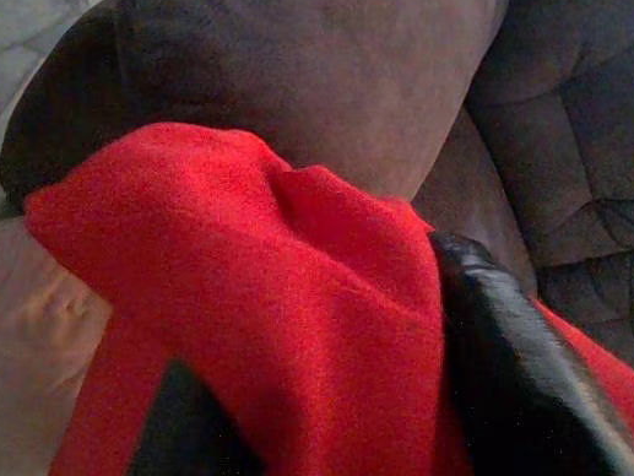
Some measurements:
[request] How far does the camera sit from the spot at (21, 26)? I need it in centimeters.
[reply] Looks like 70.5 cm.
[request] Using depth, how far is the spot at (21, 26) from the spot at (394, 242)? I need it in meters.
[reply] Roughly 0.830 m.
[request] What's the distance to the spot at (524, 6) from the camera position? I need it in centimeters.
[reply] About 61.3 cm.
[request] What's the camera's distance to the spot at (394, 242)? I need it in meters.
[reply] That's 0.070 m.
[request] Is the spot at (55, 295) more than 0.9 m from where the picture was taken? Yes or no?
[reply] no
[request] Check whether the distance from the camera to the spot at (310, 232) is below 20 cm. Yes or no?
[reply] yes
